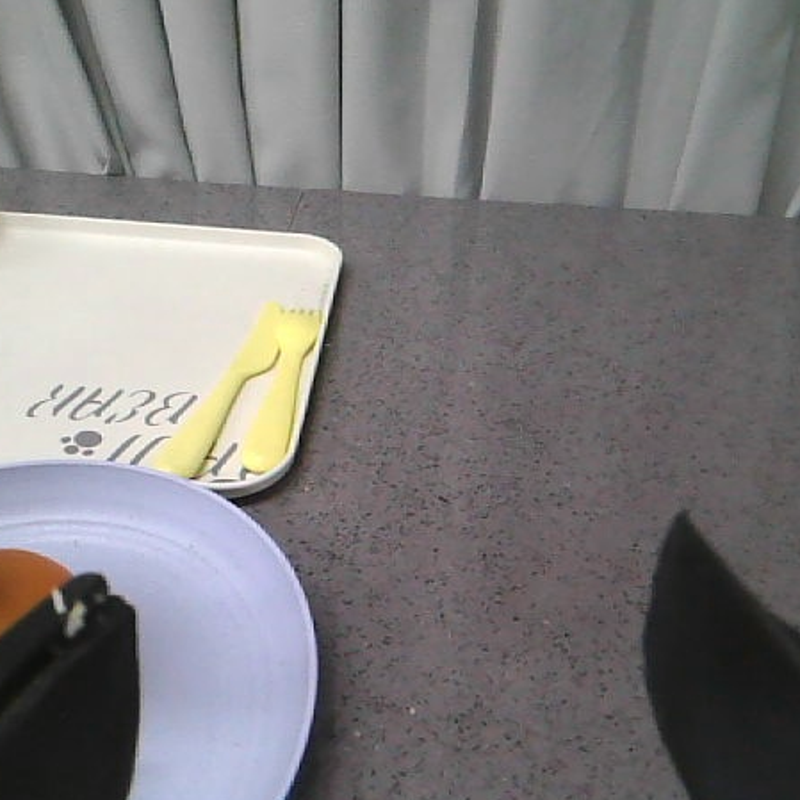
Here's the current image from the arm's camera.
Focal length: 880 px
**Sideways adjustment for the yellow utensil @ column 184, row 453? Reply in plain English.**
It comes to 9.4 centimeters left.

**In gripper terms, how much left/right and up/down until the tool tip points at the plate @ column 227, row 642? Reply in plain English.**
Roughly 5.8 centimeters left and 13.8 centimeters down.

**how far in front of the tool tip is the plate @ column 227, row 642, along the approach
Reply in plain English.**
Around 18.4 centimeters to go.

